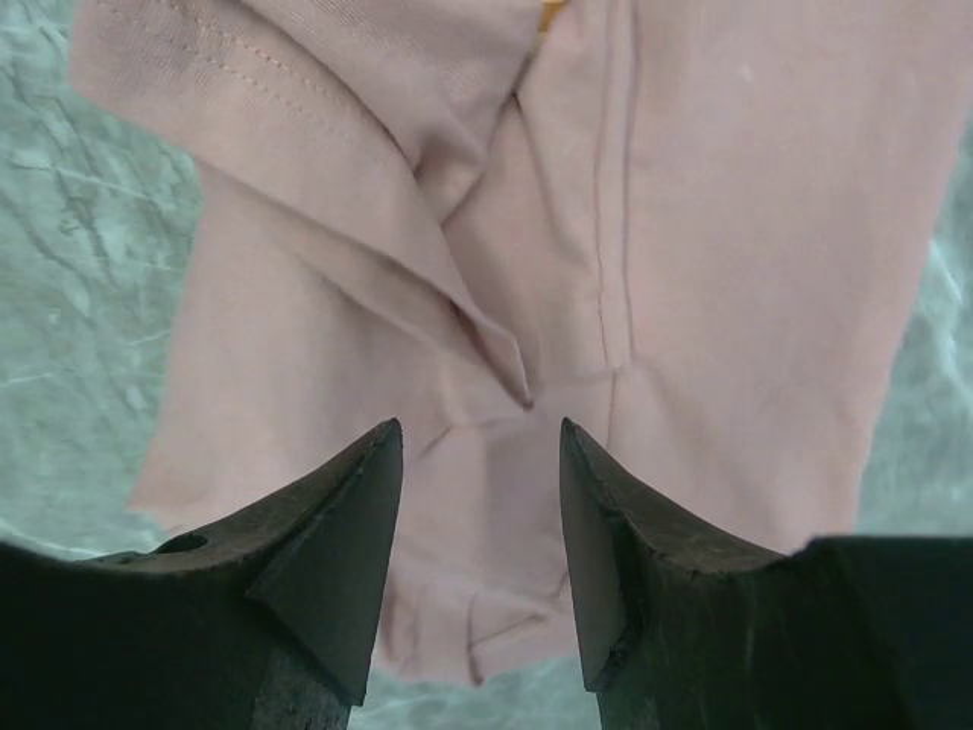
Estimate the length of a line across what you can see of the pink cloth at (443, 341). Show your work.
Physical size ≈ 23.9 cm
Opposite edges: (172, 341), (899, 341)
Size in the image = 899 − 172 = 727 px
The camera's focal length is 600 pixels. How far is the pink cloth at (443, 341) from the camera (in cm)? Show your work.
Depth = focal length × physical size / size in the image = 600 × 23.9 / 727 = 19.7 cm
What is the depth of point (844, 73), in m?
0.166
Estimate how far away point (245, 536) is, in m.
0.079
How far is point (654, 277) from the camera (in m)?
0.195
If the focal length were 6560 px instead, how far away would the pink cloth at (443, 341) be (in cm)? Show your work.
Depth = focal length × physical size / size in the image = 6560 × 23.9 / 727 = 215.7 cm
